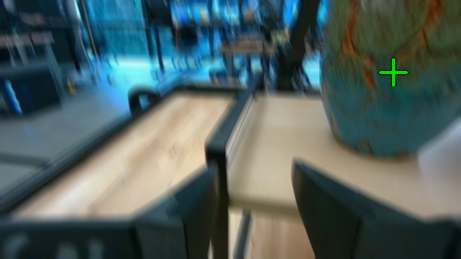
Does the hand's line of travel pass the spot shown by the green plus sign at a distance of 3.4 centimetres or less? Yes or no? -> No
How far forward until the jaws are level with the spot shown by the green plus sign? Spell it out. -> Three centimetres
